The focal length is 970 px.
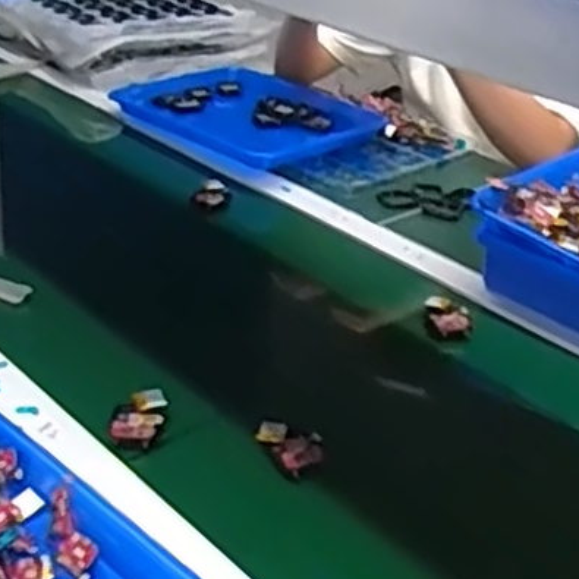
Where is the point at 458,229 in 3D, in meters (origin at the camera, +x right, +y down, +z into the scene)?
(0.190, -0.068, 1.086)

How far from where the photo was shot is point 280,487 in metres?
0.704

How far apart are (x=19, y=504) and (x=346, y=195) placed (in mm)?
561

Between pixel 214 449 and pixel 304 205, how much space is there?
1.498 ft

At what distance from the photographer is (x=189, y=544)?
0.672m

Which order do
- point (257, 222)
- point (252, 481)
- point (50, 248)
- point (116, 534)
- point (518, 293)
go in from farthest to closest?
point (50, 248) → point (257, 222) → point (518, 293) → point (252, 481) → point (116, 534)

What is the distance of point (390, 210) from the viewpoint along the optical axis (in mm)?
1084

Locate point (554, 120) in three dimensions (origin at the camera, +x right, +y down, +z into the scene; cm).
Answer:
(31.4, -19.9, 112.2)

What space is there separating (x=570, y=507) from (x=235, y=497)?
10.56 inches

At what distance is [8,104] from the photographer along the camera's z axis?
1505 millimetres

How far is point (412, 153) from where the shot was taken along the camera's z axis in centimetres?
120.6

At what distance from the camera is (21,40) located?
1.470m

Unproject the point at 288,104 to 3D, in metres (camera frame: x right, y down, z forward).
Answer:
(-0.002, -0.239, 1.235)

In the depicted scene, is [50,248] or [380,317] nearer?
[380,317]

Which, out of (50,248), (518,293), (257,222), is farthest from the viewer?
(50,248)

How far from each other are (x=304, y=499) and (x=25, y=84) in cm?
96.9

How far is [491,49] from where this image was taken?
37.1 cm

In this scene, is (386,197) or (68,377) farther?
(386,197)

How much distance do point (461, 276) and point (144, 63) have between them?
25.06 inches

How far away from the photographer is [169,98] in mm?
1301

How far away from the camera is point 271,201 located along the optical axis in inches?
42.93

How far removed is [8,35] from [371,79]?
0.583 meters
